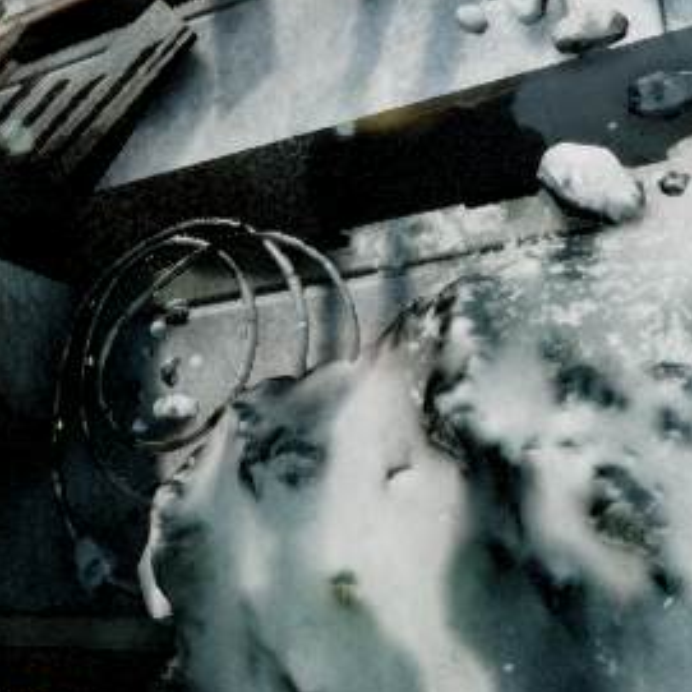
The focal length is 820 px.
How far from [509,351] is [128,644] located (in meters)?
1.13

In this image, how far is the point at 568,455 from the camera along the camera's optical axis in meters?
1.28

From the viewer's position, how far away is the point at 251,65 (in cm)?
223

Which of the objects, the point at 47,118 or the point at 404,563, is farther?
the point at 47,118

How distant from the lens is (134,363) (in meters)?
2.16

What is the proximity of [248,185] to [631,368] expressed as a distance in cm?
116

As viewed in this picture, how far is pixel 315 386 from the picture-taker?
1.80 meters

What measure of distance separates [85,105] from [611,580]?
195cm

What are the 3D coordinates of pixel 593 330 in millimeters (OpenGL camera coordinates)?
(430, 33, -1410)

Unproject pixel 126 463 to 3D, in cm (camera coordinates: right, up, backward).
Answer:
(-53, -27, -209)

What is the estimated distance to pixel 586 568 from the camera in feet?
4.19

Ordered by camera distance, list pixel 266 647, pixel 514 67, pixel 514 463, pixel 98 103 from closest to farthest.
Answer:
pixel 514 463, pixel 266 647, pixel 514 67, pixel 98 103

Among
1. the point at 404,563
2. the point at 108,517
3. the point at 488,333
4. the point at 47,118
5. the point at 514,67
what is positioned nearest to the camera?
the point at 488,333

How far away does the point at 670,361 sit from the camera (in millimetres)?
1307

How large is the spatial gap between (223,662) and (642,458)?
0.93 m

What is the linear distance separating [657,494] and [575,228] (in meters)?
0.63

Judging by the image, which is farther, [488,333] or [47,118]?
[47,118]

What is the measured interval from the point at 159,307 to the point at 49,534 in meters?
0.61

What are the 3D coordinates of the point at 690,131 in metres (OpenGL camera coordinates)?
(0.69, 0.43, -1.57)

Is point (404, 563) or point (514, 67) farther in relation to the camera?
point (514, 67)

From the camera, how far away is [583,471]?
1257 mm

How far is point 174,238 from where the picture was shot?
2.17m

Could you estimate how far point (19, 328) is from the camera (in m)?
2.18
